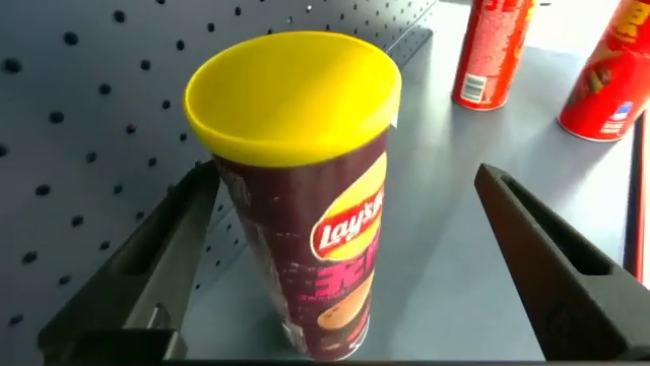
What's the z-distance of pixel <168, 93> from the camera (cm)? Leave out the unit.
19.1
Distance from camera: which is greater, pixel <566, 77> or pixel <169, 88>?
pixel <566, 77>
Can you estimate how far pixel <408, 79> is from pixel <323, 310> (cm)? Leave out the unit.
41.5
